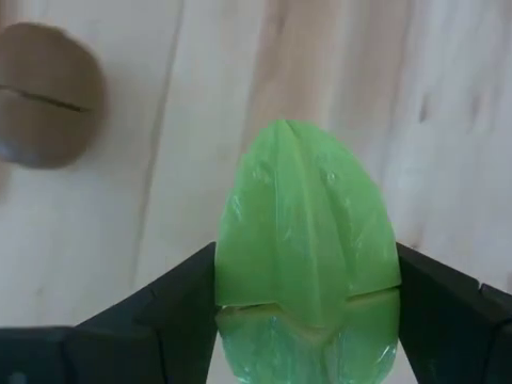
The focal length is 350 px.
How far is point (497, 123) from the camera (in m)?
0.185
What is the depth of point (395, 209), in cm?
18.5
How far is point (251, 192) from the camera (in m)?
0.089
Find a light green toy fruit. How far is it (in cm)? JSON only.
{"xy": [308, 273], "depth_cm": 8.4}
